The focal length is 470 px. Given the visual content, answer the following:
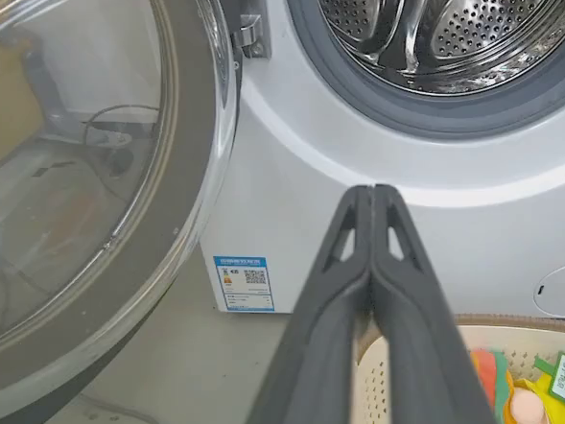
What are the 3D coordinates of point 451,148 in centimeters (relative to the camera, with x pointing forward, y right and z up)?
(49.4, 18.3, 7.0)

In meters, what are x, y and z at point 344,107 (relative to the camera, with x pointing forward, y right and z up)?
(0.490, 0.064, 0.110)

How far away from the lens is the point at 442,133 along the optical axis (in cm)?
48.6

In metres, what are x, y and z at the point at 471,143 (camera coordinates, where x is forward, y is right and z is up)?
(0.485, 0.204, 0.074)

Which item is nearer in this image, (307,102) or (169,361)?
(307,102)

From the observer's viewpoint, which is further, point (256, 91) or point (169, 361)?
point (169, 361)

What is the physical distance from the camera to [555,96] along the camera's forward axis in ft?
1.417

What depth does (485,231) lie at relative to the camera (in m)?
0.537

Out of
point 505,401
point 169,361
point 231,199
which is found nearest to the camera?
point 505,401

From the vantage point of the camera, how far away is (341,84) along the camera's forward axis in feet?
1.562

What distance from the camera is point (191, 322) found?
759 mm

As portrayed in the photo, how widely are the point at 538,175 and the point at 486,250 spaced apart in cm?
11.8

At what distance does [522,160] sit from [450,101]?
10.6 centimetres

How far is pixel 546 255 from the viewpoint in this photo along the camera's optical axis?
546 mm

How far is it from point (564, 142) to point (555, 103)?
0.051 metres

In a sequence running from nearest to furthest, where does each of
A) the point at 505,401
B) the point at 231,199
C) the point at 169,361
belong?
the point at 505,401 < the point at 231,199 < the point at 169,361

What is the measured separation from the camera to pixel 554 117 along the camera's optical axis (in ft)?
1.468

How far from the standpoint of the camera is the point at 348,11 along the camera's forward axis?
76.2cm

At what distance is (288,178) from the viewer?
0.540 m

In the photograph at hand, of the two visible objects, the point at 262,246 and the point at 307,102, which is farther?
the point at 262,246

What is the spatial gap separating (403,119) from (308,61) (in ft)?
0.383

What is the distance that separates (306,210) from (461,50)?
42.0 cm

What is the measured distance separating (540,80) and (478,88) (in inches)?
2.66
